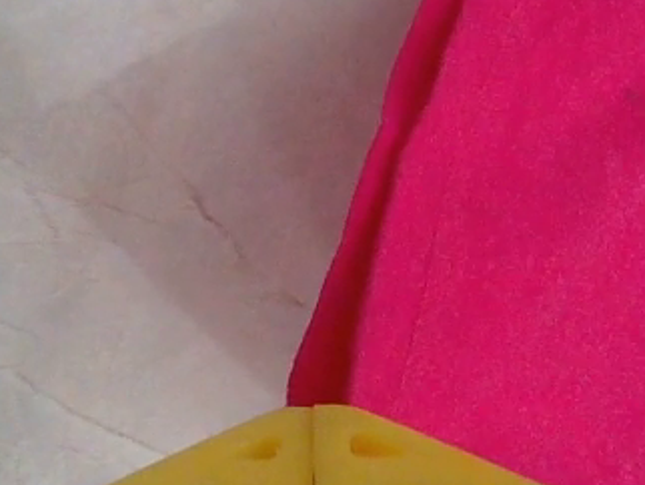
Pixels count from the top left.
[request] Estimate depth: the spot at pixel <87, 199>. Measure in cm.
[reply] 16.3 cm.
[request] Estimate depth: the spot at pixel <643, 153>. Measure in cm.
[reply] 24.2 cm.
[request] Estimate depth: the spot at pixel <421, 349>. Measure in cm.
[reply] 21.8 cm.
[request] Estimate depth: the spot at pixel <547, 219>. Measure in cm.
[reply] 23.0 cm.
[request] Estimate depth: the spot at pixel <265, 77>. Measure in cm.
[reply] 17.4 cm.
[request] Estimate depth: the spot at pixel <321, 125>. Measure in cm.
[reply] 18.6 cm.
